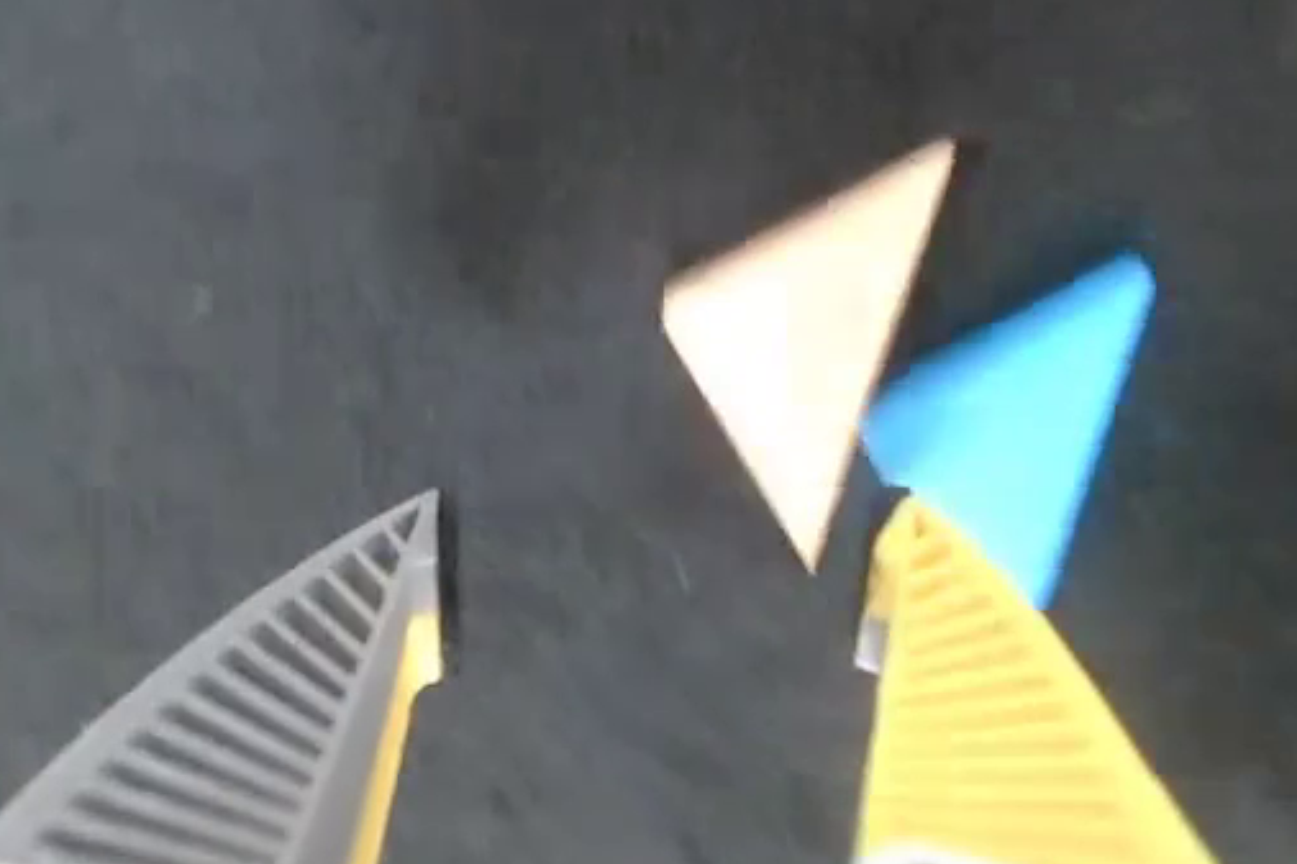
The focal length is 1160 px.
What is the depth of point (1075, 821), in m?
0.080
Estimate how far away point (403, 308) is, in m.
0.143
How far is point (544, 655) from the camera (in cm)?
15.4
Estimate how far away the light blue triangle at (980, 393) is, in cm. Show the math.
Physical span ≈ 2.3 cm
Endpoints: (911, 370), (1107, 438)
Apparent span = √((1107 − 911)² + (438 − 370)²) = 207 px
Distance from the camera = focal length × physical span ÷ apparent span = 1160 × 2.3 ÷ 207 = 12.9 cm
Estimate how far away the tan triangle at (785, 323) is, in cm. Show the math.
Physical span ≈ 2.6 cm
Endpoints: (669, 283), (885, 357)
Apparent span = √((885 − 669)² + (357 − 283)²) = 228 px
Distance from the camera = focal length × physical span ÷ apparent span = 1160 × 2.6 ÷ 228 = 13.2 cm
